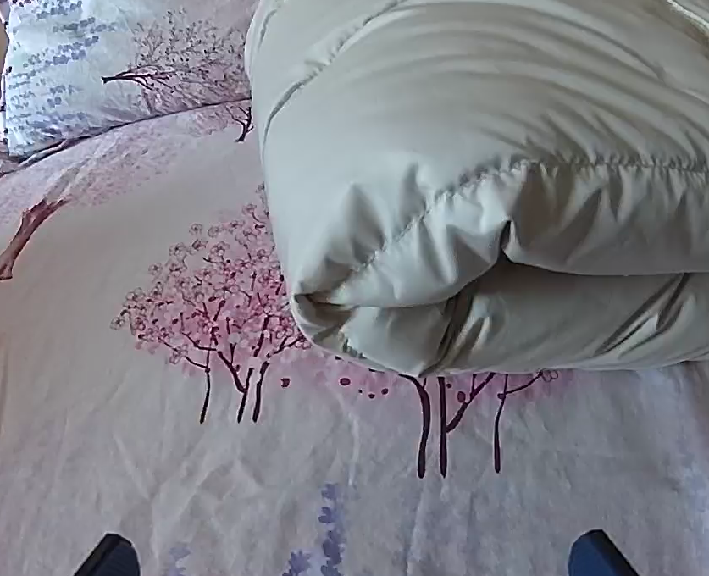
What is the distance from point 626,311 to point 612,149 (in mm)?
77

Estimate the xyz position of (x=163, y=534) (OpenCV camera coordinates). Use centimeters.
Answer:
(-7.8, 9.7, 18.4)

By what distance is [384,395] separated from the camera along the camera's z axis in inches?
8.55

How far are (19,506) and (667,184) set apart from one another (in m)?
0.29

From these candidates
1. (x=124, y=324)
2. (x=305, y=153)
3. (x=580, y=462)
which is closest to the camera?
(x=305, y=153)

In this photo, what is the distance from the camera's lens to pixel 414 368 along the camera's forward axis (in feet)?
0.56

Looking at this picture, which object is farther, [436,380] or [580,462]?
[436,380]

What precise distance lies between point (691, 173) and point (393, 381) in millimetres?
148

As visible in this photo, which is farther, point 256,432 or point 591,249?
point 256,432

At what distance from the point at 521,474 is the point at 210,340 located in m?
0.16

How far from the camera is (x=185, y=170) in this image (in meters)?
0.37

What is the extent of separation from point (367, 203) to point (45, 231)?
330 mm

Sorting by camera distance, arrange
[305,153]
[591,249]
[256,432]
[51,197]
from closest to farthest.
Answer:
[591,249] < [305,153] < [256,432] < [51,197]

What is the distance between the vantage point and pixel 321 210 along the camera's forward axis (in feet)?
0.47

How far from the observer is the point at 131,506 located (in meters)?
0.20

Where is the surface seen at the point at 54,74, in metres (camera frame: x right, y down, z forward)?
(-0.283, -0.222, 0.416)

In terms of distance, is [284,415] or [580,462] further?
[284,415]

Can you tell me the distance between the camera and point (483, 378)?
215 mm

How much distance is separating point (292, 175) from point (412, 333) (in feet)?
0.20

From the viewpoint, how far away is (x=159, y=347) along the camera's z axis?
0.26 meters

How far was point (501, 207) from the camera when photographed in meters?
0.12

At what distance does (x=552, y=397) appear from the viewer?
0.20 meters

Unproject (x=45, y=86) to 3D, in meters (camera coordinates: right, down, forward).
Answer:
(-0.296, -0.214, 0.422)
